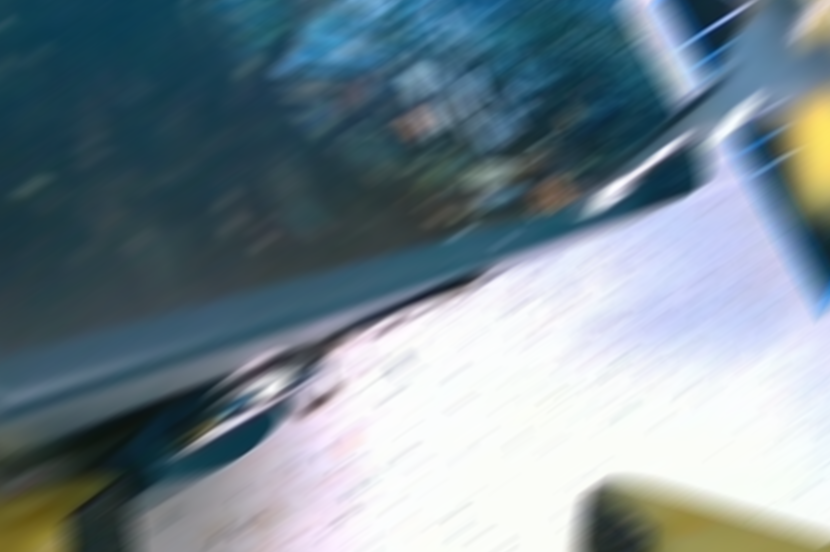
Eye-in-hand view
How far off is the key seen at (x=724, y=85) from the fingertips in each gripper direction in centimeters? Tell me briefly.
Approximately 3.8 centimetres right, 5.6 centimetres up and 0.5 centimetres forward.
